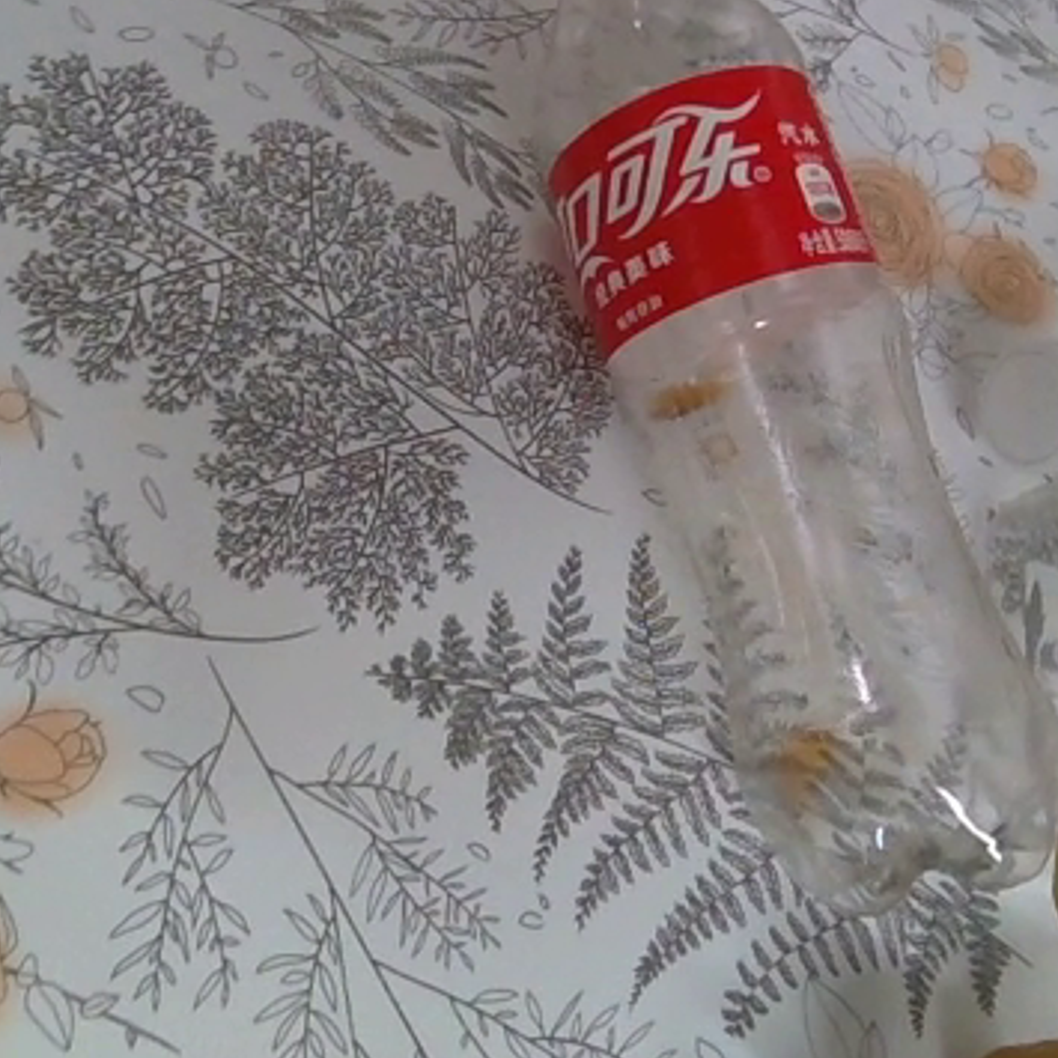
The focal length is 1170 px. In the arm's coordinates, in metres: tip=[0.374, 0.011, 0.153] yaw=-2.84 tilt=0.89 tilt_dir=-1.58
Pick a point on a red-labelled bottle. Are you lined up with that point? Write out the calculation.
Red-labelled bottle: pixel (746, 466)
Going straight down, the gripper lands at: (215, 859)
Gap right in the picture ≈ 0.091 m
Gap up in the picture ≈ 0.070 m
Picture right, in the arm's axes = (cos(yaw), sin(yaw)) = (cos(-2.84), sin(-2.84)) = (-0.955, -0.297)
Picture up, in the arm's axes = (-sin(yaw), cos(yaw)) = (0.297, -0.955)
Move = gap right * picture right + gap up * picture up = 0.091 * (-0.955, -0.297) + 0.070 * (0.297, -0.955) = (-0.066, -0.094) m
Target = tip + move = (0.374, 0.011) + (-0.066, -0.094) = (0.308, -0.083) m
Length of the move = sqrt((-0.066)^2 + (-0.094)^2) = 0.115 m
Lined up (within 0.02 m)? 0.115 >= 0.02, so no
